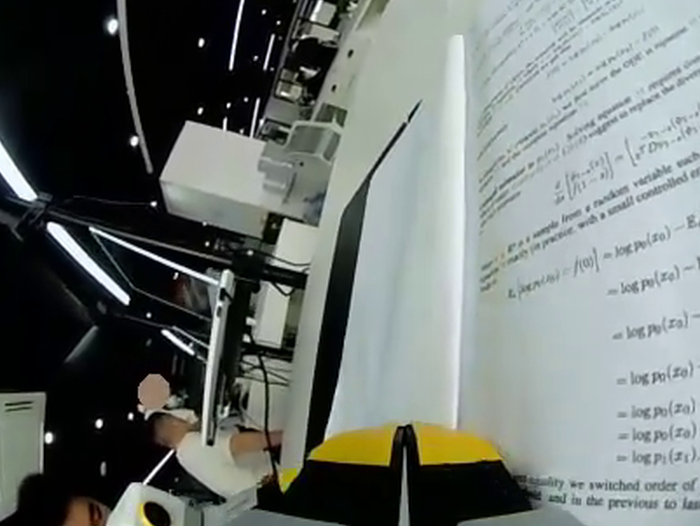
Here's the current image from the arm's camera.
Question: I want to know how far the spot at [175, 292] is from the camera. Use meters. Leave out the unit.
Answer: 0.680

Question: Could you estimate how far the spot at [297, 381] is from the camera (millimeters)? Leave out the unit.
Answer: 494

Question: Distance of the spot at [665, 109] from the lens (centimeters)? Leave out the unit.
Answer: 5.5

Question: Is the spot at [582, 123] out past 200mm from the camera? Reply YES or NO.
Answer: NO

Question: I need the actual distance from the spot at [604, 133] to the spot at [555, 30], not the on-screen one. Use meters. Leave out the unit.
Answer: 0.058

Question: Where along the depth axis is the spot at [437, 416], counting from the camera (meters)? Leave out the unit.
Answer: 0.120

